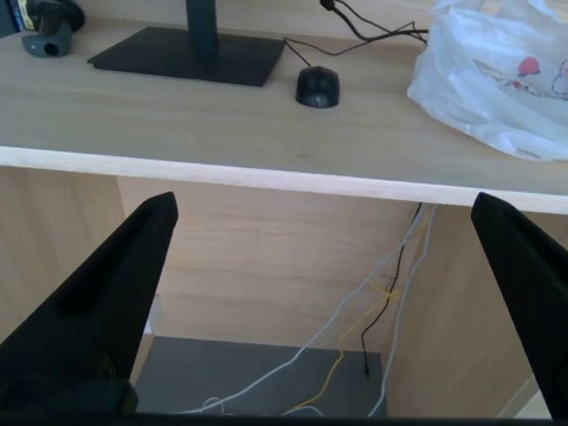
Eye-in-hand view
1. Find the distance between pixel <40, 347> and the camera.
7.3 centimetres.
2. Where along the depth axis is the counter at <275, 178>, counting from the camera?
32.7 centimetres.
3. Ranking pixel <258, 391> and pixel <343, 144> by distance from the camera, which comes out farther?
Pixel <258, 391>.
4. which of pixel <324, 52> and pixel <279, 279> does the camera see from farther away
Pixel <279, 279>.
